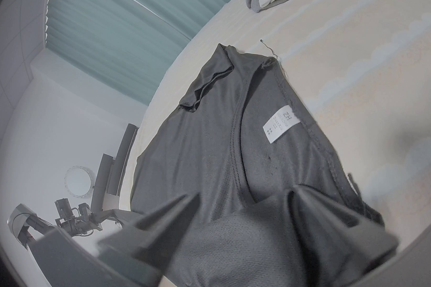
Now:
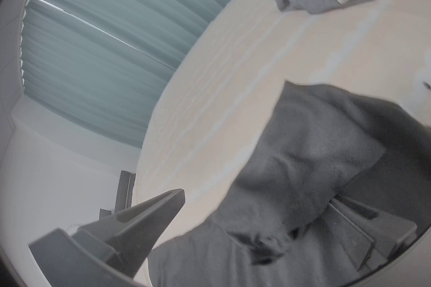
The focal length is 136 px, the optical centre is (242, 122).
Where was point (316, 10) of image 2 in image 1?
[254, 11]
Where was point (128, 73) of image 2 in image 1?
[149, 37]
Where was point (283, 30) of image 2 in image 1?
[241, 21]
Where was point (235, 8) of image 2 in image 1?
out of view
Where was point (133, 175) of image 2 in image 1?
[137, 128]
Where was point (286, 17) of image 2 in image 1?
[247, 13]
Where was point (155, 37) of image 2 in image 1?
[177, 9]
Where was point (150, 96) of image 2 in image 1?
[165, 60]
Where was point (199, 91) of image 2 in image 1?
[198, 54]
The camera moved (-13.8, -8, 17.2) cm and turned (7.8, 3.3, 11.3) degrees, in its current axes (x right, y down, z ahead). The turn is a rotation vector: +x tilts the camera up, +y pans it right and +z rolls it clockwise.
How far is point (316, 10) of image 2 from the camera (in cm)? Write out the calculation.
In image 1: (254, 11)
Lens distortion: too large to triangulate
Estimated depth ≈ 14.0 cm
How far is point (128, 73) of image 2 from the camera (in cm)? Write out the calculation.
In image 1: (149, 37)
Lens distortion: too large to triangulate
Estimated depth ≈ 114.1 cm
